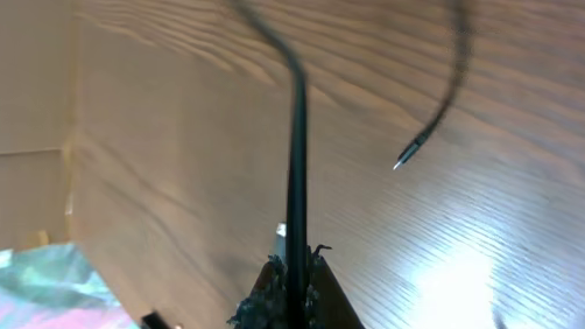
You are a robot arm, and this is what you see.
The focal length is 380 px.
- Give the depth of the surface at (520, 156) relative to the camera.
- It's roughly 23.2cm from the lens.
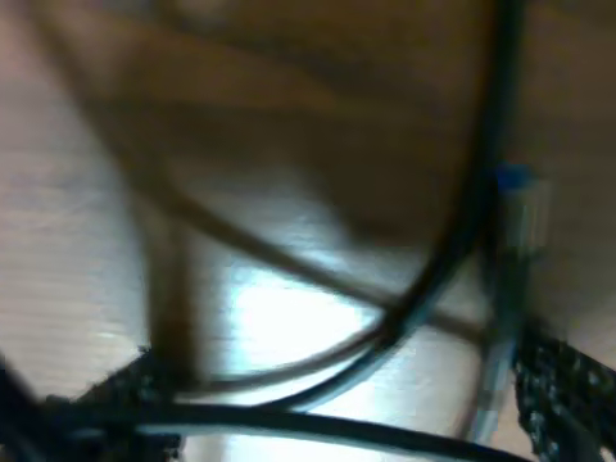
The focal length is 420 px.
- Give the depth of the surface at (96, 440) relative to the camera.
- It's roughly 7.1cm from the lens.
